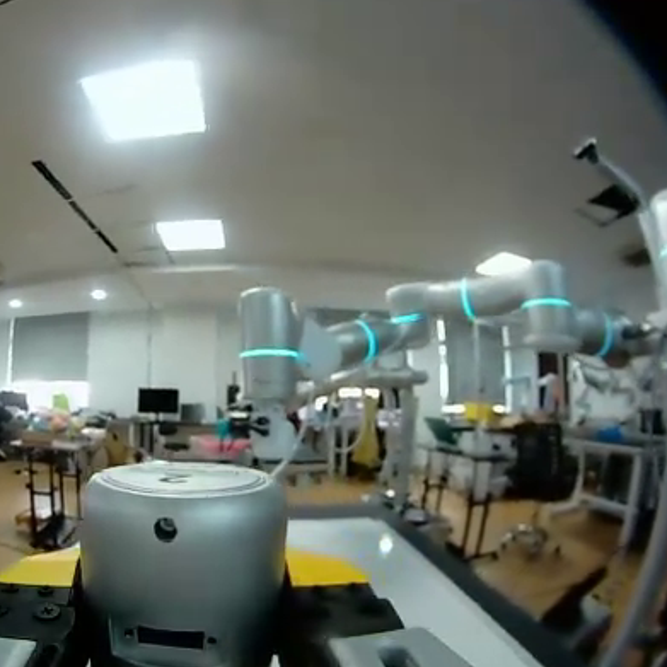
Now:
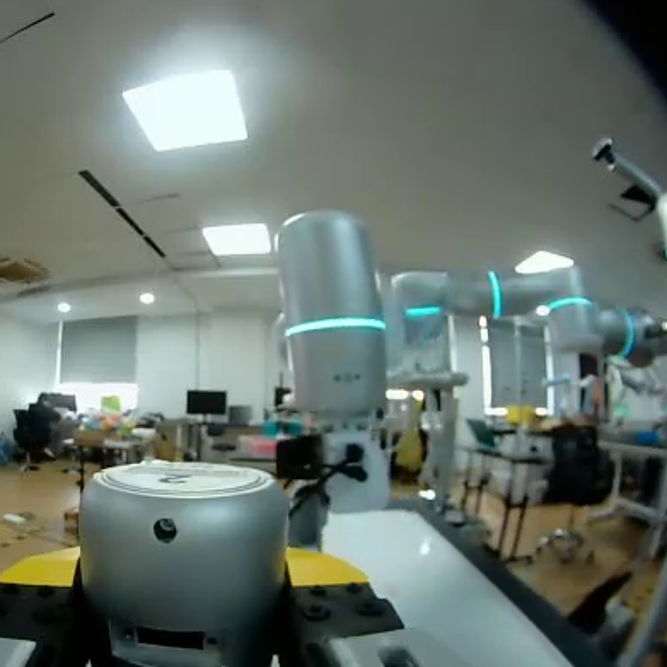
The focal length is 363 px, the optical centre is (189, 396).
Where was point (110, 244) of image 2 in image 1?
[62, 239]
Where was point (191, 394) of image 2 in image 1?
[143, 393]
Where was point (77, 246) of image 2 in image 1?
[29, 240]
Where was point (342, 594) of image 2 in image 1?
on the gripper
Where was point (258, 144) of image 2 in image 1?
[216, 138]
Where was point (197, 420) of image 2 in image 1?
[149, 419]
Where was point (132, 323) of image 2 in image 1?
[83, 320]
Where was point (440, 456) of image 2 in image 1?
[399, 454]
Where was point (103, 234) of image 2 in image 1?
[55, 228]
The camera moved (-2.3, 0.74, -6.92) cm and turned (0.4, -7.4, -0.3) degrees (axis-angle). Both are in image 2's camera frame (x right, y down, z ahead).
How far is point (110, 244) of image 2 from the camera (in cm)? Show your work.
In image 1: (62, 239)
Lens distortion: too large to triangulate
Estimated depth ≈ 346.2 cm
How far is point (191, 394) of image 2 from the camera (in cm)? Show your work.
In image 1: (143, 393)
Lens distortion: small
With the camera's turn undone = (143, 393) rotated by (-0.4, 7.4, 0.3) degrees = (190, 395)
Disparity in x = 190 - 191 = -1 px, too small to triangulate
Estimated depth ≈ 475.2 cm
